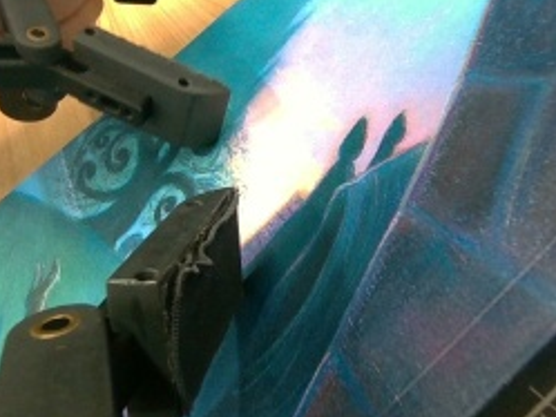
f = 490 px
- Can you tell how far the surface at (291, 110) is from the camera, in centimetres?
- 12.9 centimetres
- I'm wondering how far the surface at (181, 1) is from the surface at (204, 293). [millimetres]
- 241 millimetres
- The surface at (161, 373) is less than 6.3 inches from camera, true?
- yes
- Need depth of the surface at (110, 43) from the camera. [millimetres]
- 134 millimetres
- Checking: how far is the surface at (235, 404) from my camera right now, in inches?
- 3.4 inches
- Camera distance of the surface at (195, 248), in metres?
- 0.083 metres
